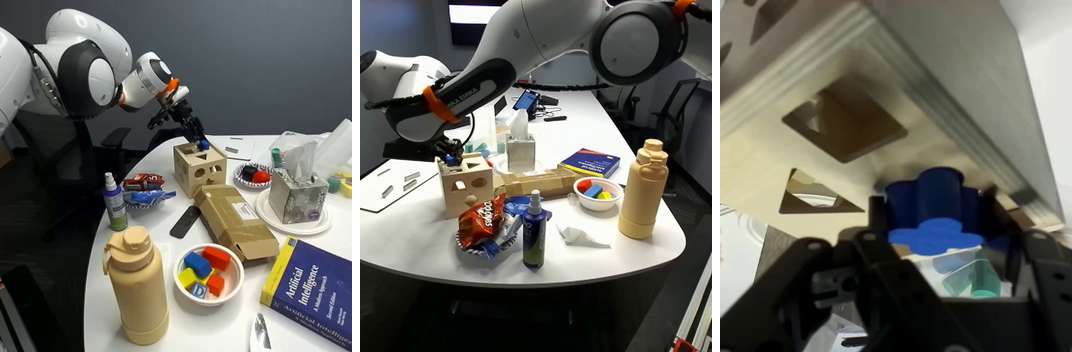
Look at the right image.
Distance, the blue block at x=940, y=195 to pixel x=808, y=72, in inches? 2.8
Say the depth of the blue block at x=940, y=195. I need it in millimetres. 144
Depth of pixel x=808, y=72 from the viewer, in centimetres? 10.1
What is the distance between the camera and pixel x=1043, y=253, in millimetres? 118
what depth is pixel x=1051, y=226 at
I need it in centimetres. 16.3
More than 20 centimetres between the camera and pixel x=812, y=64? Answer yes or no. no
